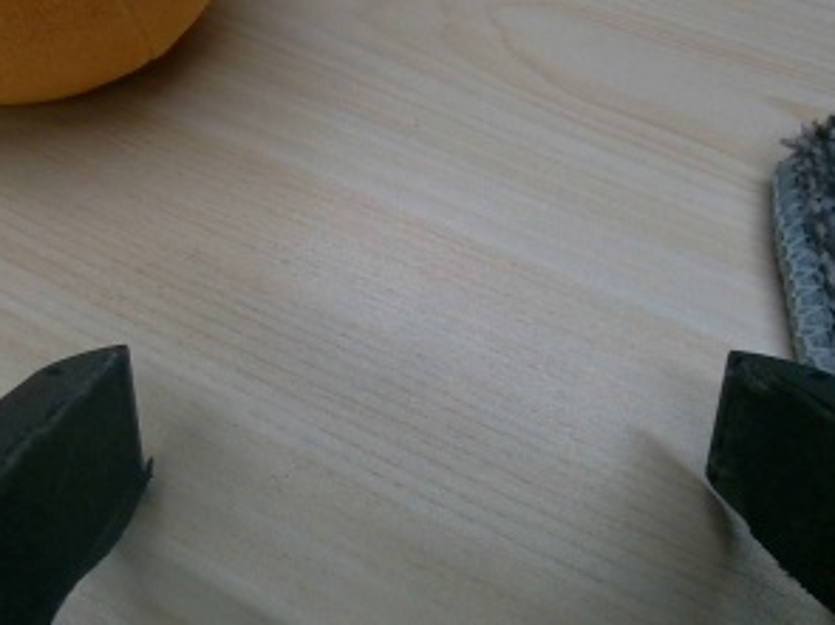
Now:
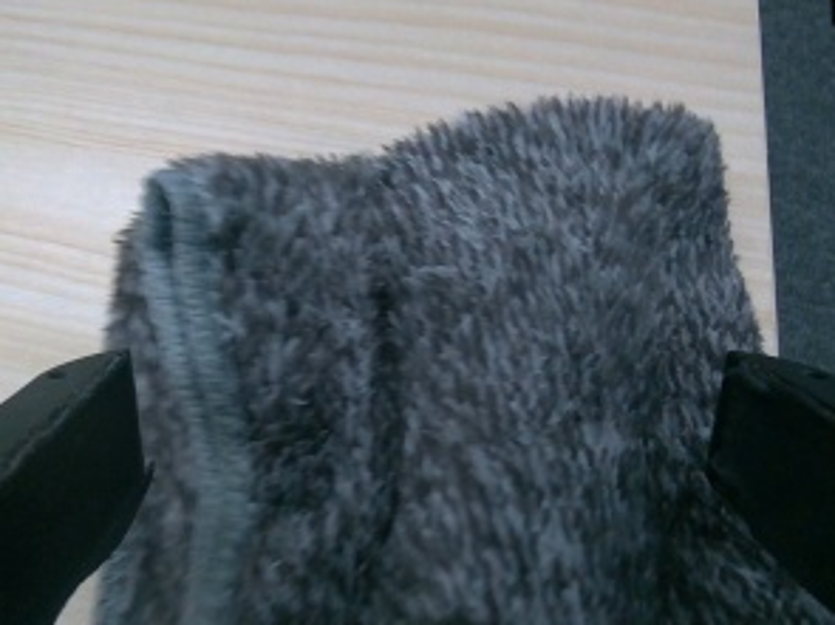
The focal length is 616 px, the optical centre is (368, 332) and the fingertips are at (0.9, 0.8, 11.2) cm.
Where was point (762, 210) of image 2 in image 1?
out of view
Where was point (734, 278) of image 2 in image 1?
out of view
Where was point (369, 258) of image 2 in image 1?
out of view
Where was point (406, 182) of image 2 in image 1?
out of view
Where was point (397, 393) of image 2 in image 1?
out of view
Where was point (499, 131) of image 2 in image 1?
out of view
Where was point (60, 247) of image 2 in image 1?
[655, 128]
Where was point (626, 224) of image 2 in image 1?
out of view
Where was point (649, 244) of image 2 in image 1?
out of view
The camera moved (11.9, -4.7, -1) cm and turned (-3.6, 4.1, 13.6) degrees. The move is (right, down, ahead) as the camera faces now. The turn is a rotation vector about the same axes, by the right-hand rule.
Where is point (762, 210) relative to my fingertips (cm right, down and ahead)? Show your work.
In image 1: out of view, so can't triangulate
Depth ≈ 15.0 cm
Right of the camera = (x - centre x) × depth / focal length = (762 - 368) × 15.0 / 616 = 9.6 cm
Down from the camera = (y - centre y) × depth / focal length = (210 - 332) × 15.0 / 616 = -3.0 cm
Offset = (right, down, depth) - fingertips = (9.6, -3.0, 15.0) - (0.9, 0.8, 11.2) = (8.7, -3.8, 3.8) cm
Between the fingers? no
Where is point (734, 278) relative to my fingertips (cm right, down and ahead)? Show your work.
In image 1: out of view, so can't triangulate
Depth ≈ 11.2 cm
Right of the camera = (x - centre x) × depth / focal length = (734 - 368) × 11.2 / 616 = 6.7 cm
Down from the camera = (y - centre y) × depth / focal length = (278 - 332) × 11.2 / 616 = -1.0 cm
Offset = (right, down, depth) - fingertips = (6.7, -1.0, 11.2) - (0.9, 0.8, 11.2) = (5.8, -1.8, 0.0) cm
Between the fingers? no
